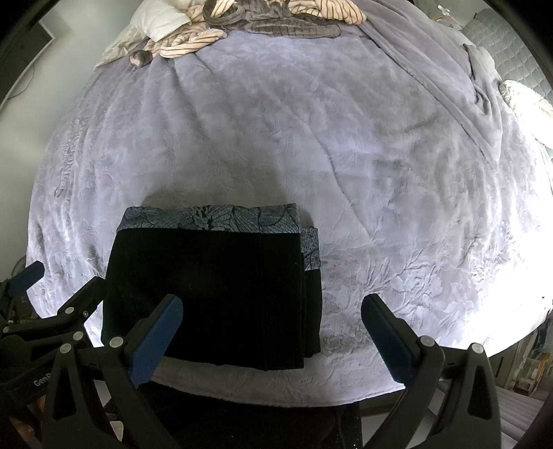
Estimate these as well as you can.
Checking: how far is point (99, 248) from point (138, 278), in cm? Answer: 18.5 centimetres
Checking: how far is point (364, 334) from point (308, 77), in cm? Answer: 47.0 centimetres
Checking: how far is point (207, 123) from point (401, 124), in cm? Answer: 37.2 centimetres
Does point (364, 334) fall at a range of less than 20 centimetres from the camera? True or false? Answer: False
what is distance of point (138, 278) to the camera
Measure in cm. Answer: 24.1 centimetres
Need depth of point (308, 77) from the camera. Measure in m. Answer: 0.341 metres
